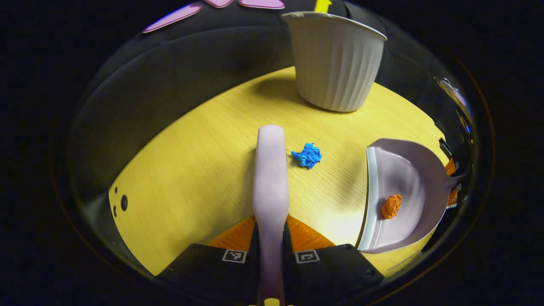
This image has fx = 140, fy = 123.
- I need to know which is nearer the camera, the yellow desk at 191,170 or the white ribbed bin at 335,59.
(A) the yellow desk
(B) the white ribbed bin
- (B) the white ribbed bin
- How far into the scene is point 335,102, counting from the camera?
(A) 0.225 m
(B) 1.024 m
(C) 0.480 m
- (A) 0.225 m
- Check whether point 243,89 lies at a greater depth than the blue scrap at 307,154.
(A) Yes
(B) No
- (A) Yes
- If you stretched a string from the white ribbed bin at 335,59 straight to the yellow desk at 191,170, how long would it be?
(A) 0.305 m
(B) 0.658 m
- (A) 0.305 m
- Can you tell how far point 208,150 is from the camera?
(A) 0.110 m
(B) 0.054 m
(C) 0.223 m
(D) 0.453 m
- (C) 0.223 m
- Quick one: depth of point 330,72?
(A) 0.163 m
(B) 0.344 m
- (A) 0.163 m
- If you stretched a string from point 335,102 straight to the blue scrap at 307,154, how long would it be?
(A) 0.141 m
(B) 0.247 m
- (A) 0.141 m
